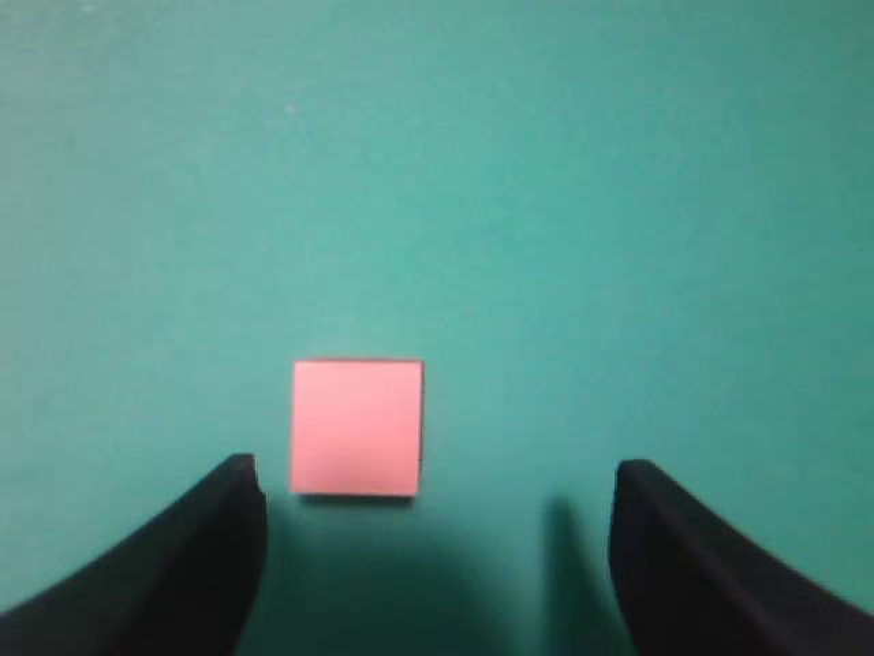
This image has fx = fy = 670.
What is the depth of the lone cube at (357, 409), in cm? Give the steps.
Physical size: about 3.2 cm
Edges: (355, 496), (359, 358)
Size in pixels = sqrt((359 - 355)^2 + (496 - 358)^2) = 138 px
Distance = focal length * physical size / size in pixels = 670 * 3.2 / 138 = 15.5 cm
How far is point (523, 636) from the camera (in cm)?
18.4
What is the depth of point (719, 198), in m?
0.191
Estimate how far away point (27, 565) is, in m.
0.185
